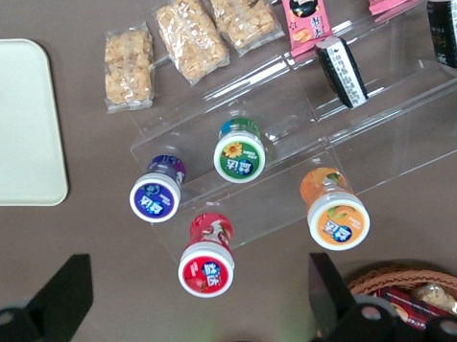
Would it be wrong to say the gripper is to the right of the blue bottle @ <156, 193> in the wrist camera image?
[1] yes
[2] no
2
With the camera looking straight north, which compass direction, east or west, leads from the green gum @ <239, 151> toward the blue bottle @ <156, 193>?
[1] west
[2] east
1
